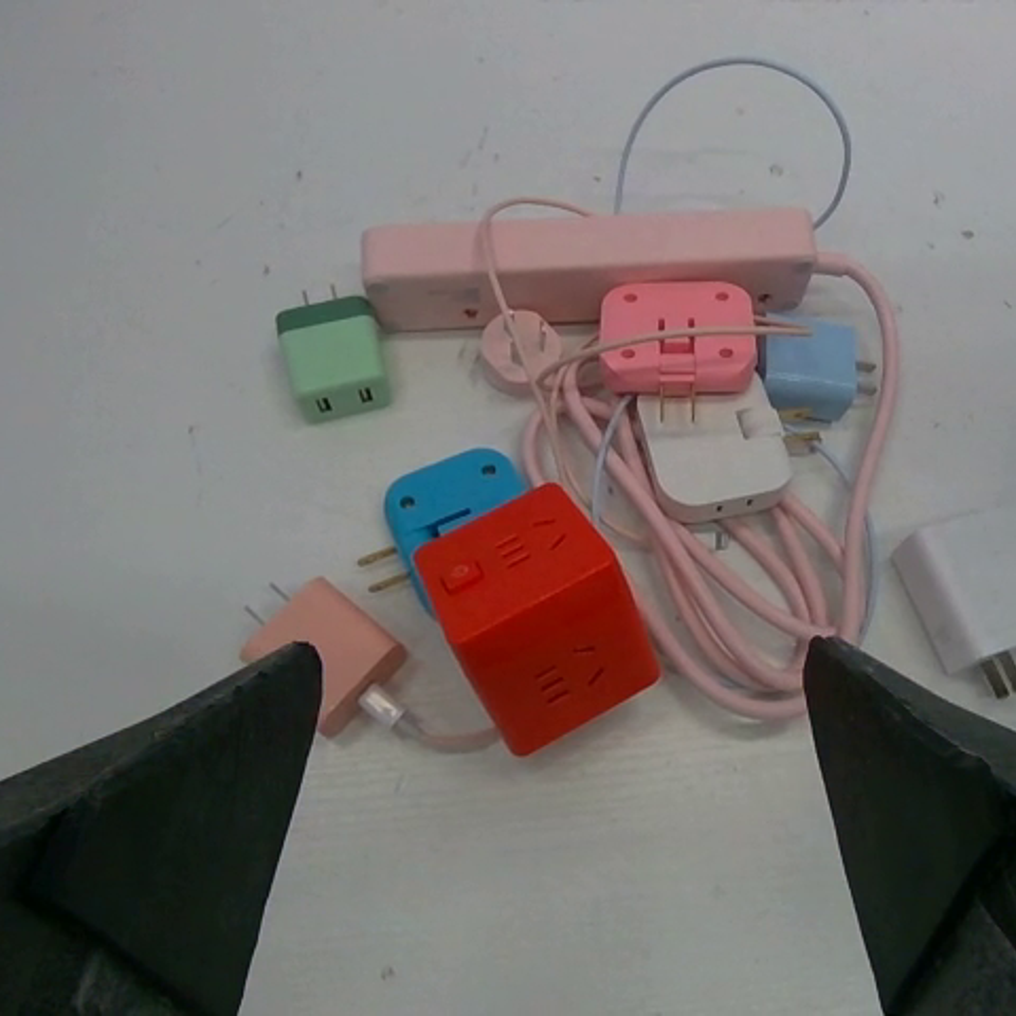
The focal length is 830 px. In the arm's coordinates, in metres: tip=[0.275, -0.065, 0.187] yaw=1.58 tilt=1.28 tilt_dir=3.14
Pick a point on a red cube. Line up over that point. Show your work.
Red cube: pixel (536, 614)
Spot straight below the gripper: (556, 779)
Error right in the picture ~ -0.008 m
Error up in the picture ~ 0.039 m
Picture right, in the arm's axes = (cos(yaw), sin(yaw)) = (cos(1.58), sin(1.58)) = (-0.009, 1.000)
Picture up, in the arm's axes = (-sin(yaw), cos(yaw)) = (-1.000, -0.009)
Move = error right * picture right + error up * picture up = -0.008 * (-0.009, 1.000) + 0.039 * (-1.000, -0.009) = (-0.039, -0.008) m
Target = tip + move = (0.275, -0.065) + (-0.039, -0.008) = (0.236, -0.073) m
Distance to move = sqrt((-0.039)**2 + (-0.008)**2) = 0.040 m
Lined up before moving (within 0.02 m)? 0.040 >= 0.02, so no
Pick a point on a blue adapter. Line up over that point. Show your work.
Blue adapter: pixel (445, 492)
Spot straight below the gripper: (556, 779)
Error right in the picture ~ -0.048 m
Error up in the picture ~ 0.110 m
Picture right, in the arm's axes = (cos(yaw), sin(yaw)) = (cos(1.58), sin(1.58)) = (-0.009, 1.000)
Picture up, in the arm's axes = (-sin(yaw), cos(yaw)) = (-1.000, -0.009)
Move = error right * picture right + error up * picture up = -0.048 * (-0.009, 1.000) + 0.110 * (-1.000, -0.009) = (-0.110, -0.049) m
Target = tip + move = (0.275, -0.065) + (-0.110, -0.049) = (0.165, -0.114) m
Distance to move = sqrt((-0.110)**2 + (-0.049)**2) = 0.120 m
Lined up before moving (within 0.02 m)? 0.120 >= 0.02, so no
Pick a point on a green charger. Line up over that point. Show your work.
Green charger: pixel (333, 360)
Spot straight below the gripper: (556, 779)
Error right in the picture ~ -0.098 m
Error up in the picture ~ 0.166 m
Picture right, in the arm's axes = (cos(yaw), sin(yaw)) = (cos(1.58), sin(1.58)) = (-0.009, 1.000)
Picture up, in the arm's axes = (-sin(yaw), cos(yaw)) = (-1.000, -0.009)
Move = error right * picture right + error up * picture up = -0.098 * (-0.009, 1.000) + 0.166 * (-1.000, -0.009) = (-0.165, -0.099) m
Target = tip + move = (0.275, -0.065) + (-0.165, -0.099) = (0.110, -0.164) m
Distance to move = sqrt((-0.165)**2 + (-0.099)**2) = 0.192 m
Lined up before moving (within 0.02 m)? 0.192 >= 0.02, so no
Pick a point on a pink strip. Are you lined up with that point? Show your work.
Pink strip: pixel (576, 255)
Spot straight below the gripper: (556, 779)
Error right in the picture ~ 0.003 m
Error up in the picture ~ 0.211 m
Picture right, in the arm's axes = (cos(yaw), sin(yaw)) = (cos(1.58), sin(1.58)) = (-0.009, 1.000)
Picture up, in the arm's axes = (-sin(yaw), cos(yaw)) = (-1.000, -0.009)
Move = error right * picture right + error up * picture up = 0.003 * (-0.009, 1.000) + 0.211 * (-1.000, -0.009) = (-0.211, 0.001) m
Target = tip + move = (0.275, -0.065) + (-0.211, 0.001) = (0.064, -0.064) m
Distance to move = sqrt((-0.211)**2 + 0.001**2) = 0.211 m
Lined up (within 0.02 m)? 0.211 >= 0.02, so no
